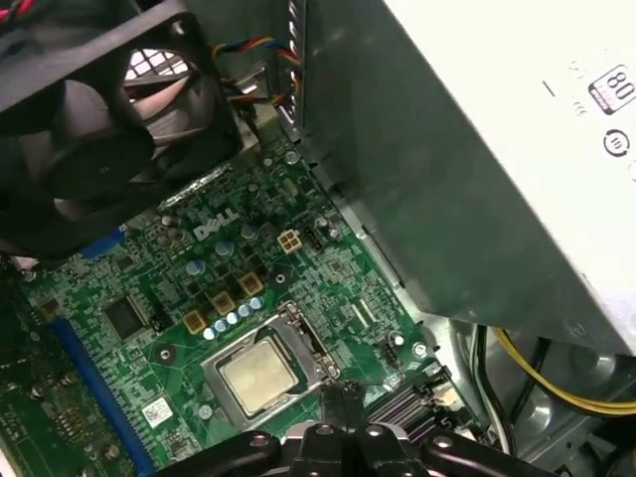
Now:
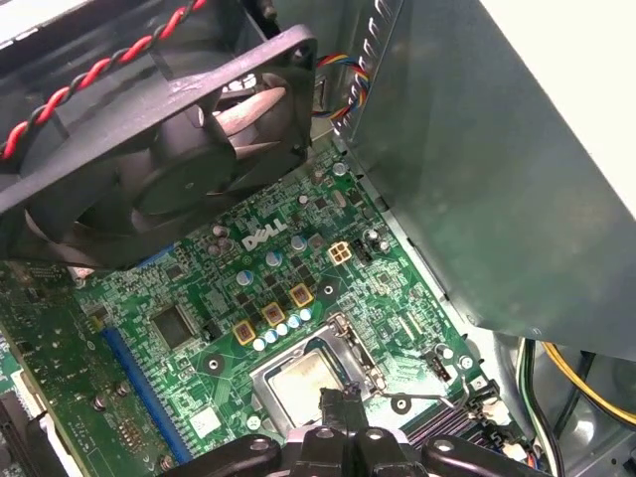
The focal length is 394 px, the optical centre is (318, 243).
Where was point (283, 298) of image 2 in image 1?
[235, 287]
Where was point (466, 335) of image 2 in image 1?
[422, 322]
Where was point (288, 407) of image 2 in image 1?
[239, 396]
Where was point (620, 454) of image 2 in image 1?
[575, 438]
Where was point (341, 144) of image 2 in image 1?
[294, 133]
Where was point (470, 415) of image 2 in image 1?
[422, 402]
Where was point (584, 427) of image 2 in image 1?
[541, 412]
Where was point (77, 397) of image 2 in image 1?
[10, 387]
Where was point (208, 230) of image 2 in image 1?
[159, 220]
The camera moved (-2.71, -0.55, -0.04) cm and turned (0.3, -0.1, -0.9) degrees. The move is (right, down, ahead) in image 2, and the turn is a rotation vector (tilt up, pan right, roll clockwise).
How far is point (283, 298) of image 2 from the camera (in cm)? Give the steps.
Match in image 1: (235, 287)
Lens distortion: small
With the camera's turn undone = (235, 287) rotated by (-0.3, 0.1, 0.9) degrees = (235, 288)
Disparity in x = 235 - 283 = -48 px
Pixels from centre = 235 - 318 = -83 px
Depth = (focal length * move right - pixels from centre * move ahead) / disparity = (394 * (-2.71) - (-83) * (-0.04)) / (-48) = (-1067.74 - 3.32) / (-48) = -1071.06 / (-48) = 22.3 cm
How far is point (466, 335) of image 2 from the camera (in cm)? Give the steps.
Match in image 1: (422, 322)
Lens distortion: small
With the camera's turn undone = (422, 322) rotated by (-0.3, 0.1, 0.9) degrees = (422, 326)
Disparity in x = 422 - 466 = -44 px
Pixels from centre = 422 - 318 = 104 px
Depth = (focal length * move right - pixels from centre * move ahead) / disparity = (394 * (-2.71) - 104 * (-0.04)) / (-44) = (-1067.74 - (-4.16)) / (-44) = -1063.58 / (-44) = 24.2 cm
